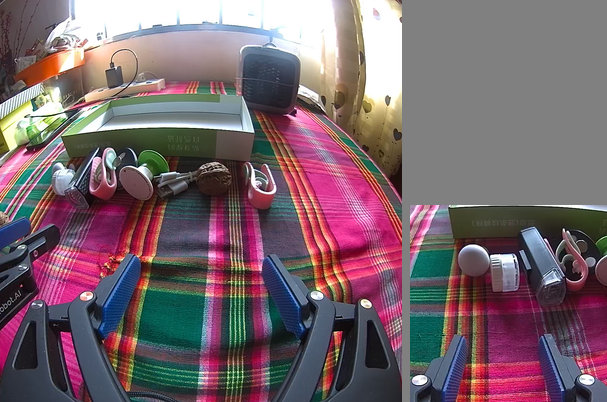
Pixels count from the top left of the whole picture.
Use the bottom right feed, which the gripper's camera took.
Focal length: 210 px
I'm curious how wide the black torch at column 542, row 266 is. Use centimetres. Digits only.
2.4
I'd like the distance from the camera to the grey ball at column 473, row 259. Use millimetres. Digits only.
156
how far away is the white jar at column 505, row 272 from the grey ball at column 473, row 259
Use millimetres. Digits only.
31
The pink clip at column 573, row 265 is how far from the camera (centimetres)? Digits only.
14.7
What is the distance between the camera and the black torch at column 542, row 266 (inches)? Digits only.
5.5
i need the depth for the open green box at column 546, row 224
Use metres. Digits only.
0.192
